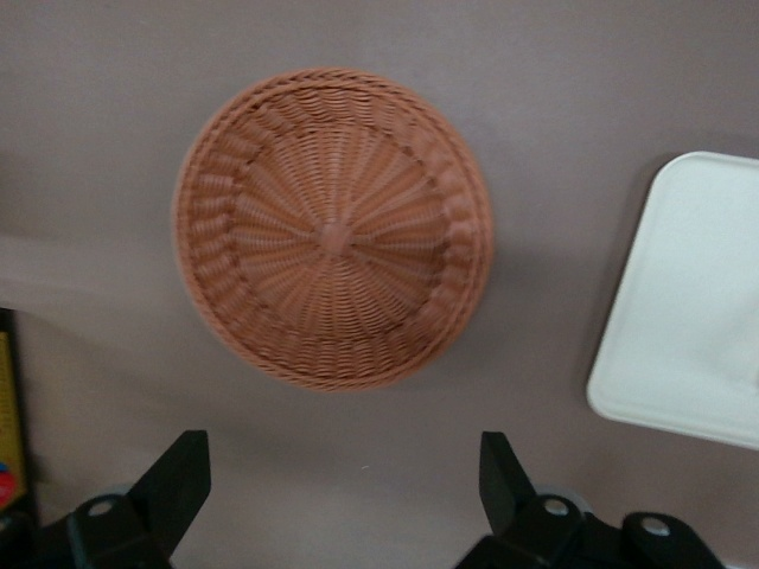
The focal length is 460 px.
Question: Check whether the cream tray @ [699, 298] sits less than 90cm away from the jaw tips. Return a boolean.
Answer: true

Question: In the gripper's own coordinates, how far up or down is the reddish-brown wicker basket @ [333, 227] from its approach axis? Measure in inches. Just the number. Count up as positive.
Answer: 2.6

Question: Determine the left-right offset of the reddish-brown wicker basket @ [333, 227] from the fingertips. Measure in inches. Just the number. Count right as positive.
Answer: -1.3

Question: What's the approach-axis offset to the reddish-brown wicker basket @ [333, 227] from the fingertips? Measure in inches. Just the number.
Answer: 12.0

